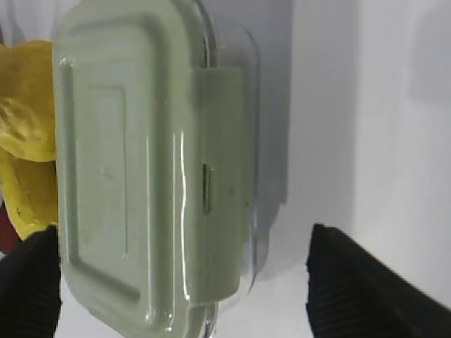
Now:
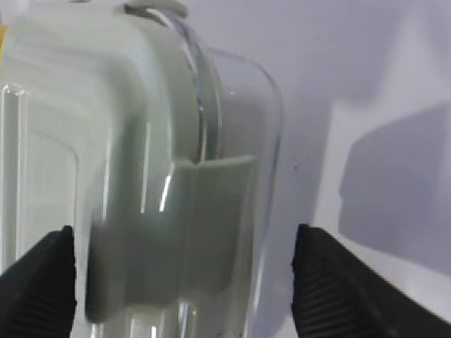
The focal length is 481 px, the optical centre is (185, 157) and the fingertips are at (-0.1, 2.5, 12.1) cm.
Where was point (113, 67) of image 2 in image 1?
[145, 19]
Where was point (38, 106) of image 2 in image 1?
[90, 66]
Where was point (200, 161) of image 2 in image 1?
[207, 67]
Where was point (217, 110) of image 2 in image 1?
[215, 38]
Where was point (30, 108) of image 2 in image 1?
[83, 71]
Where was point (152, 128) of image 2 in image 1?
[175, 52]
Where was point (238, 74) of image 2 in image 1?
[226, 34]
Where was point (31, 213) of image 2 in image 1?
[90, 146]
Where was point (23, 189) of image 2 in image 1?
[82, 131]
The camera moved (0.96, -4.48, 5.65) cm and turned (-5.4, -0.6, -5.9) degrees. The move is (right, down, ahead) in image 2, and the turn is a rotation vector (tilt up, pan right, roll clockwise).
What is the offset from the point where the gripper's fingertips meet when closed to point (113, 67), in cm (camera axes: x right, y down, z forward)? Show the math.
In image 1: (145, 19)
Lens distortion: small
Corrected for the turn = (145, 19) rotated by (5.4, 0.6, 5.9) degrees = (166, -35)
Disparity in y = -35 - 67 = -102 px
Pixels from centre = -35 - 157 = -192 px
Depth = (focal length * move down - pixels from centre * move ahead) / disparity = (481 * (-4.48) - (-192) * 5.65) / (-102) = (-2154.88 - (-1084.8)) / (-102) = -1070.08 / (-102) = 10.5 cm
Right of the camera = (x - centre x) * depth / focal length = (113 - 185) * 10.5 / 481 = -1.6 cm
Down from the camera = (y - centre y) * depth / focal length = (67 - 157) * 10.5 / 481 = -2.0 cm
From the fingertips = (right, down, depth) - fingertips = (-1.6, -2.0, 10.5) - (-0.1, 2.5, 12.1) = (-1.5, -4.5, -1.6) cm
Would closing now pinch that exact spot? no
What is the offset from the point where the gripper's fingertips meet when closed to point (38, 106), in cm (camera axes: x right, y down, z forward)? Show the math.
In image 1: (90, 66)
Lens distortion: small
Corrected for the turn = (90, 66) rotated by (5.4, 0.6, 5.9) degrees = (105, 9)
Disparity in y = 9 - 106 = -97 px
Pixels from centre = 9 - 157 = -148 px
Depth = (focal length * move down - pixels from centre * move ahead) / disparity = (481 * (-4.48) - (-148) * 5.65) / (-97) = (-2154.88 - (-836.2)) / (-97) = -1318.68 / (-97) = 13.6 cm
Right of the camera = (x - centre x) * depth / focal length = (38 - 185) * 13.6 / 481 = -4.2 cm
Down from the camera = (y - centre y) * depth / focal length = (106 - 157) * 13.6 / 481 = -1.4 cm
From the fingertips = (right, down, depth) - fingertips = (-4.2, -1.4, 13.6) - (-0.1, 2.5, 12.1) = (-4.1, -3.9, 1.5) cm
Would closing now pinch that exact spot? no
